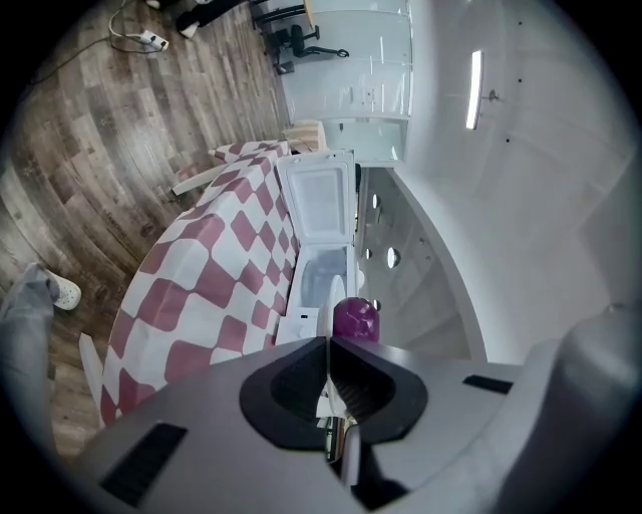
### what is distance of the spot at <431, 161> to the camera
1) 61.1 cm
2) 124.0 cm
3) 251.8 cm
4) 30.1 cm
3)

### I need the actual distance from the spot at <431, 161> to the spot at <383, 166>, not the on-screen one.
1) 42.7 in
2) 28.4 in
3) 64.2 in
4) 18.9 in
1)

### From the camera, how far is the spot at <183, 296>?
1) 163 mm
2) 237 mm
1)

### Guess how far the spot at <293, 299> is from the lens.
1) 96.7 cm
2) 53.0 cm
2)

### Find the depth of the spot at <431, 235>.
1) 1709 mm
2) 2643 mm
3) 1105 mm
1)

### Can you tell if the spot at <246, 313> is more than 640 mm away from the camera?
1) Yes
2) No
2)

